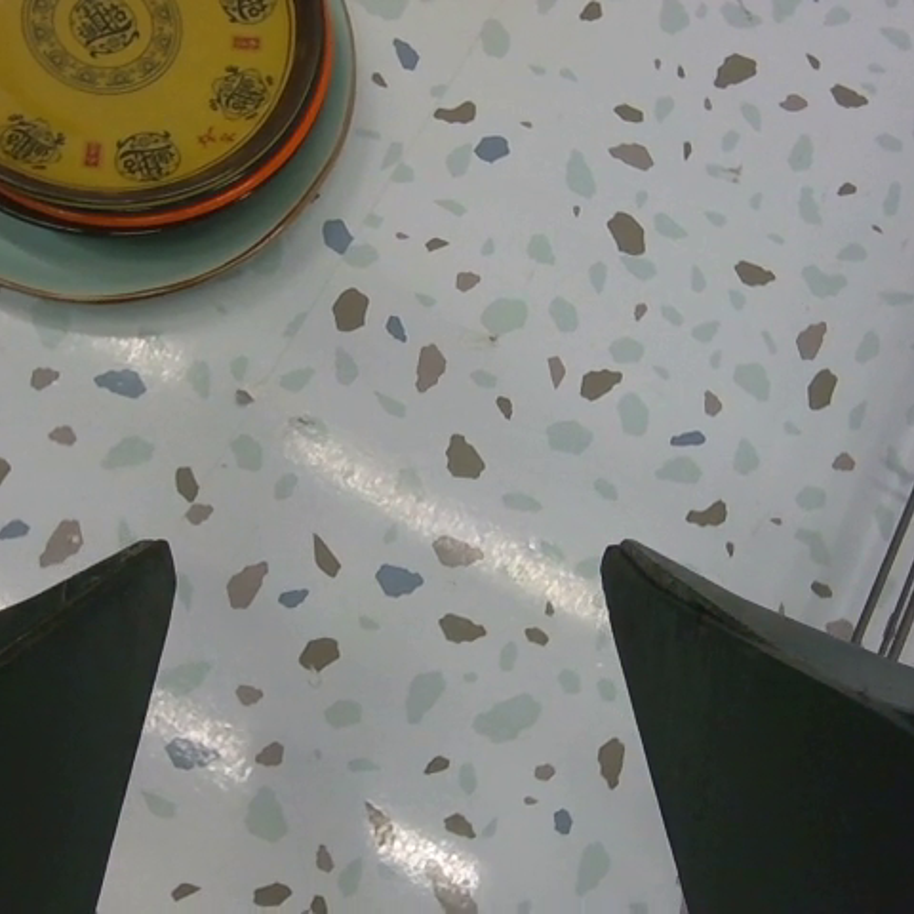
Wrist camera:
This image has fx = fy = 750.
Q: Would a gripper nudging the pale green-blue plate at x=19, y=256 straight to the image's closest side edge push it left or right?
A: left
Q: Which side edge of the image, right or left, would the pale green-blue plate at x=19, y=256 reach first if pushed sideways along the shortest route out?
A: left
